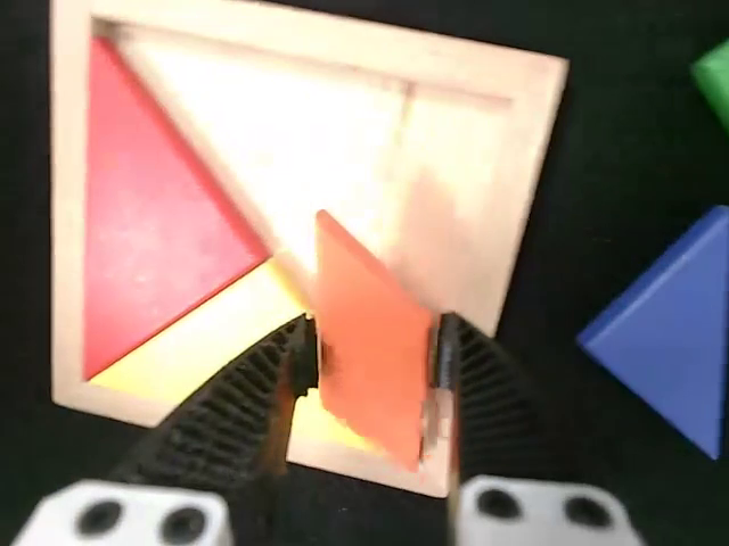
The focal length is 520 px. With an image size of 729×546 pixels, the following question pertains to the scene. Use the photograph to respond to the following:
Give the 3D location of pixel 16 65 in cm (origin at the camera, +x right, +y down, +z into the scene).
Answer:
(-9.2, -5.4, 13.9)

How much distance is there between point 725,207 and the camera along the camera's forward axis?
0.408ft

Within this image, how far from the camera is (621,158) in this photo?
0.426 ft

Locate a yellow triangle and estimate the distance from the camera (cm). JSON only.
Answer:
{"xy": [195, 354], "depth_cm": 15.2}

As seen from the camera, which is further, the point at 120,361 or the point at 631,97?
the point at 120,361

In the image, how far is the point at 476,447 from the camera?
88 millimetres

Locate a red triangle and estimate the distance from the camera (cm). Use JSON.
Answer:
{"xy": [149, 251], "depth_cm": 14.2}

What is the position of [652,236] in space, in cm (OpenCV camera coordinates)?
(7.6, -0.8, 13.4)

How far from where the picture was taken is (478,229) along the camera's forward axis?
135mm

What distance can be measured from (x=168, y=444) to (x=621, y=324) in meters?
0.11

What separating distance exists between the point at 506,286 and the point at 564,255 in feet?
0.06

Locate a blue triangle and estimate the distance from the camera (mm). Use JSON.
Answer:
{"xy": [672, 342], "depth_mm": 132}

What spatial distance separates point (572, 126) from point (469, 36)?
0.110 feet

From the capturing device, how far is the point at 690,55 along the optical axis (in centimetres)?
12.2

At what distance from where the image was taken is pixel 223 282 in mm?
142

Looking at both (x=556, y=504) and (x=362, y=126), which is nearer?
(x=556, y=504)

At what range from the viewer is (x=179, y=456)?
87 millimetres

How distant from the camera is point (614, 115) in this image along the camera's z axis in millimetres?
127

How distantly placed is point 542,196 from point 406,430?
0.234 feet
